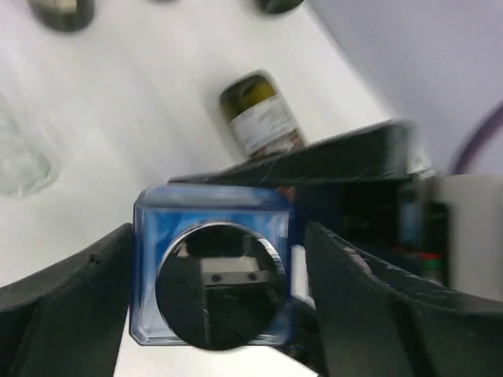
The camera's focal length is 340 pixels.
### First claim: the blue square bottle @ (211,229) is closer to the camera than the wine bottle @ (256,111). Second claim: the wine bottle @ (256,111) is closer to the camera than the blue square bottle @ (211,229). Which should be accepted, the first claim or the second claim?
The first claim

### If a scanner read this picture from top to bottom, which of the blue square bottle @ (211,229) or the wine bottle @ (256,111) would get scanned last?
The blue square bottle

